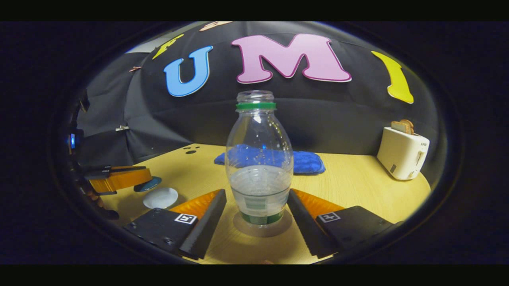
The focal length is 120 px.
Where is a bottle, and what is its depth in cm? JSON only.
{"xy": [259, 155], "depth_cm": 9.5}
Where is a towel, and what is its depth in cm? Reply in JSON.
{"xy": [308, 163], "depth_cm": 31.6}
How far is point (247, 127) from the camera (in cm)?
9.6
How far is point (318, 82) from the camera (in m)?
0.29
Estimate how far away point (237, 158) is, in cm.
9.8
